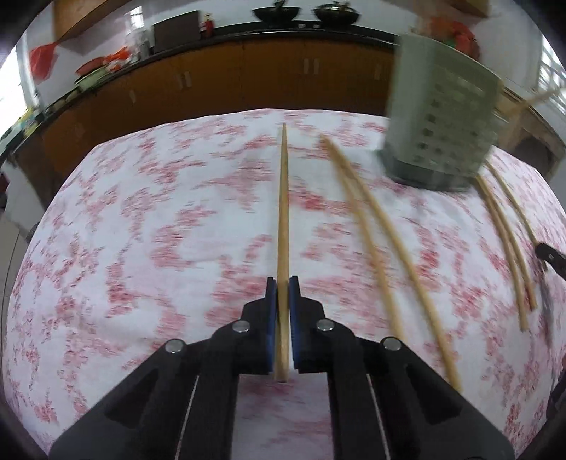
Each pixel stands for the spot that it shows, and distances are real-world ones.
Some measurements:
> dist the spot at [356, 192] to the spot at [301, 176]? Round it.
approximately 2 inches
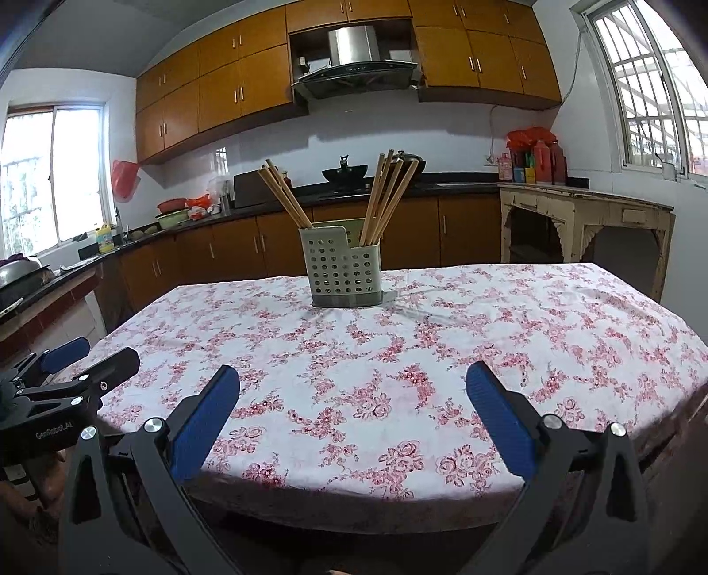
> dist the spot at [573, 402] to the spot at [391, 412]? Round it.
approximately 8 inches
